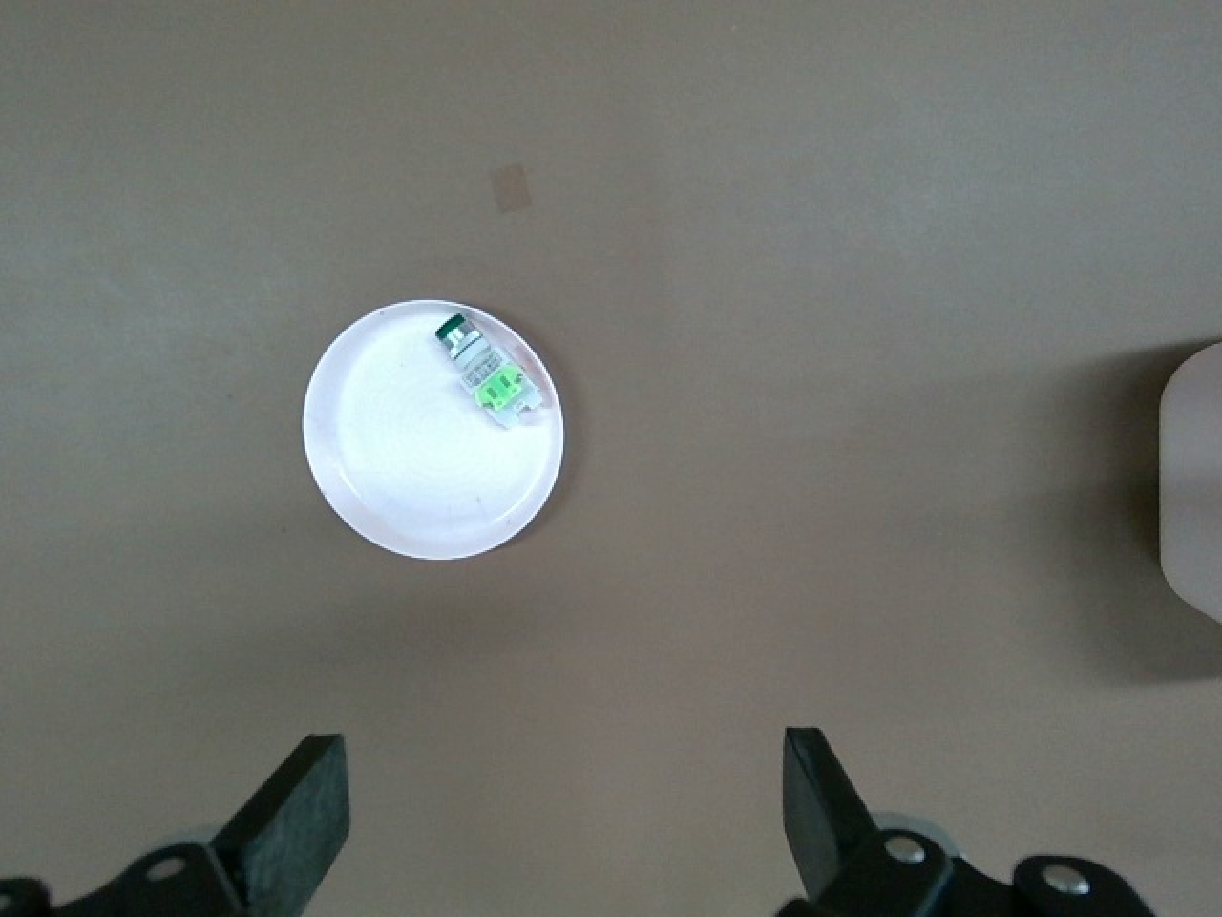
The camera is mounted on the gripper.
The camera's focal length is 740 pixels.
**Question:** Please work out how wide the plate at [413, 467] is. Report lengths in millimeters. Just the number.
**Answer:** 185

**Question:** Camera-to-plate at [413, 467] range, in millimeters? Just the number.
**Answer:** 543

